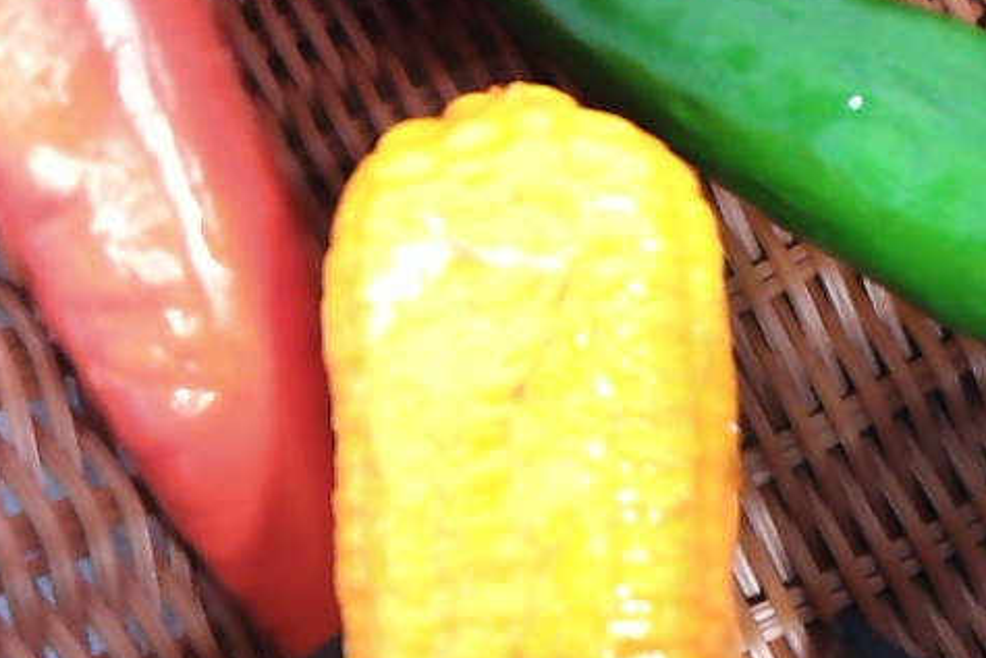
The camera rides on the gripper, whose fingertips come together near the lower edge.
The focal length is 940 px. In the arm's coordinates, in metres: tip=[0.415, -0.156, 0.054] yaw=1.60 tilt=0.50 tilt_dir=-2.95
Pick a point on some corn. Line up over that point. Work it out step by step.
Corn: at (536, 522)
Going straight down, the gripper lands at: (612, 644)
Error right in the image: about -0.005 m
Error up in the image: about 0.015 m
Image right, in the arm's axes = (cos(yaw), sin(yaw)) = (cos(1.60), sin(1.60)) = (-0.029, 1.000)
Image up, in the arm's axes = (-sin(yaw), cos(yaw)) = (-1.000, -0.029)
Move = error right * image right + error up * image up = -0.005 * (-0.029, 1.000) + 0.015 * (-1.000, -0.029) = (-0.015, -0.005) m
Goal = tip + move = (0.415, -0.156) + (-0.015, -0.005) = (0.400, -0.161) m
Length of the move = sqrt((-0.015)^2 + (-0.005)^2) = 0.016 m
Already lined up (within 0.02 m)? 0.016 < 0.02, so yes
